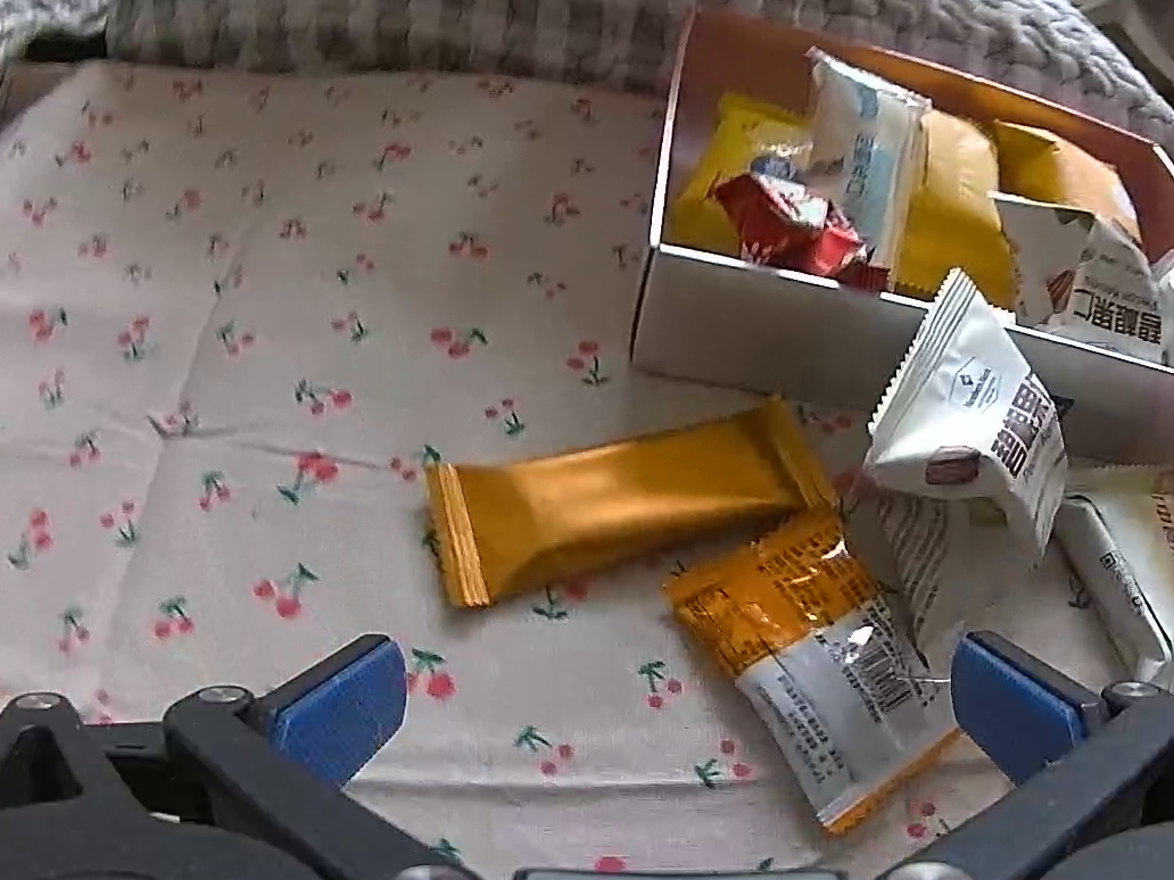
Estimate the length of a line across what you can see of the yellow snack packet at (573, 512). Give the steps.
True size ~ 10.6 cm
Endpoints: (436, 539), (819, 465)
Size in the image = sqrt((819 - 436)**2 + (539 - 465)**2) = 390 px
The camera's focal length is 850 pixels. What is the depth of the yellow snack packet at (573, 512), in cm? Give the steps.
Depth = focal length * true size / size in the image = 850 * 10.6 / 390 = 23.1 cm
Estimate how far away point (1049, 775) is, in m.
0.074
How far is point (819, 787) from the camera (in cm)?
18.0
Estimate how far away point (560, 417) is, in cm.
24.6
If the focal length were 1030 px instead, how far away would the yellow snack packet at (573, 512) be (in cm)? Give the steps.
Depth = focal length * true size / size in the image = 1030 * 10.6 / 390 = 28.0 cm
